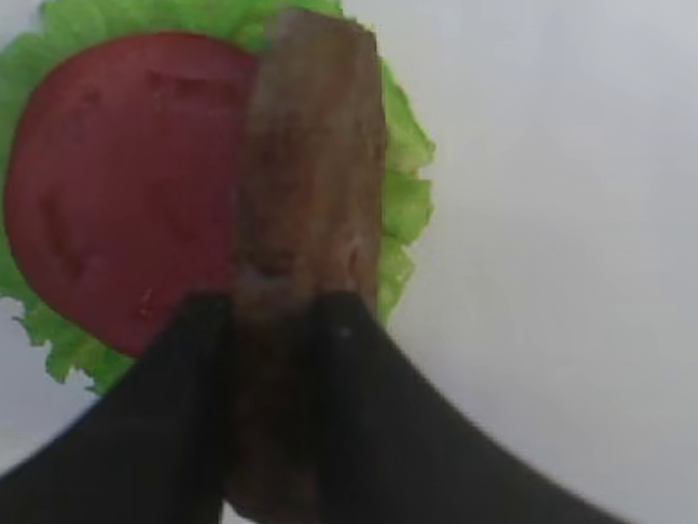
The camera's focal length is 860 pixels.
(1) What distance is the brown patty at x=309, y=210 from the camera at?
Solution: 4.5 inches
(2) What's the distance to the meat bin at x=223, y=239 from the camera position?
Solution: This photo doesn't show any meat bin.
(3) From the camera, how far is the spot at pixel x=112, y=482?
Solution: 2.8 inches
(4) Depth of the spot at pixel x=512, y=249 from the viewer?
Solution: 9.1 inches
